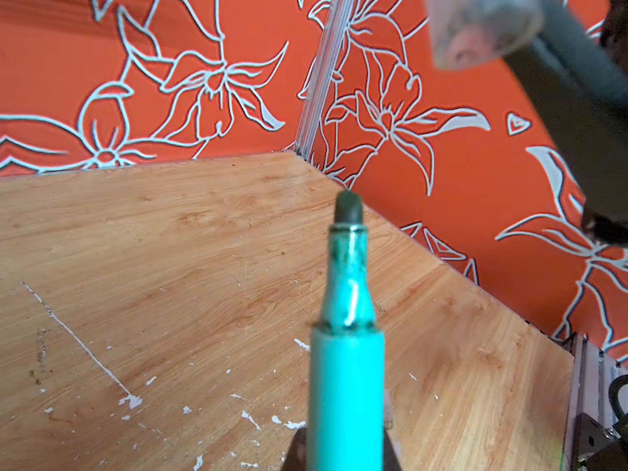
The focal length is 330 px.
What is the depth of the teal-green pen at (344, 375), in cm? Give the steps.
Actual span ≈ 1.4 cm
Opposite edges: (310, 375), (383, 377)
Span in the image = sqrt((383 - 310)^2 + (377 - 375)^2) = 73 px
Distance = focal length * actual span / span in the image = 330 * 1.4 / 73 = 6.3 cm
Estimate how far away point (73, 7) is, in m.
0.416
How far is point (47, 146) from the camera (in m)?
0.472
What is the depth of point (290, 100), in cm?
77.8
